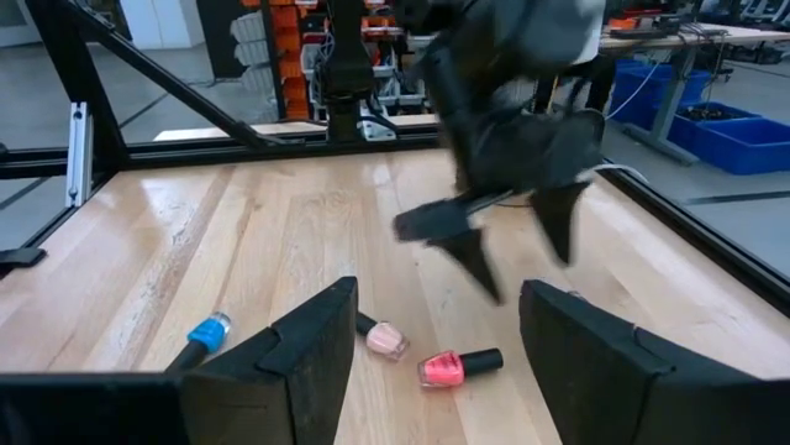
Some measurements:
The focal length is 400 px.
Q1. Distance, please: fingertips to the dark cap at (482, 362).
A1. 20.5 cm

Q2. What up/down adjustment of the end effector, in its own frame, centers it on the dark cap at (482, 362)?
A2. 14.1 cm down

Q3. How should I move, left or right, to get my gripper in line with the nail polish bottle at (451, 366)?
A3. right

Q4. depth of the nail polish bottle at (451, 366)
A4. 28.5 cm

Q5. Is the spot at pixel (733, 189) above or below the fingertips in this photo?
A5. above

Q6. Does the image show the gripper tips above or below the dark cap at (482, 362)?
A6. above

